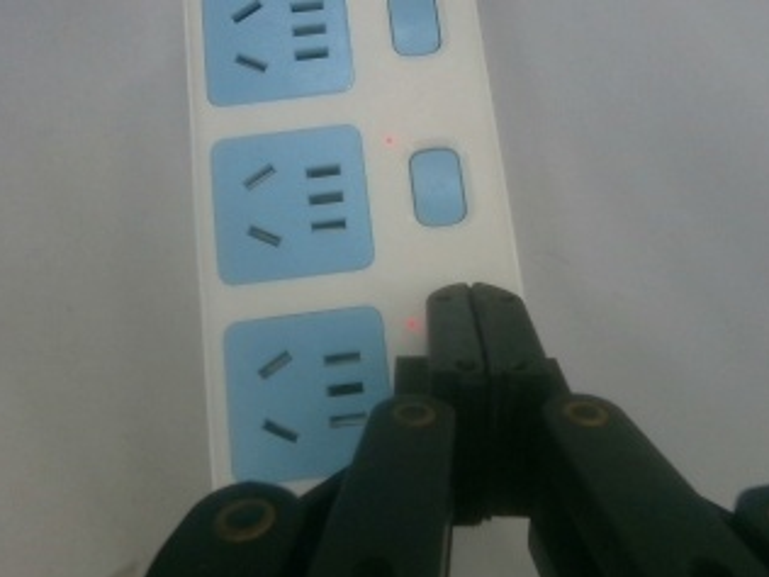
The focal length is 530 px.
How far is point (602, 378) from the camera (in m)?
0.141
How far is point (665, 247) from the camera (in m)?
0.147
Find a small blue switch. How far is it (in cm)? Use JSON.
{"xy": [439, 186], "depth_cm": 11.9}
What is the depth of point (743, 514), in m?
0.056
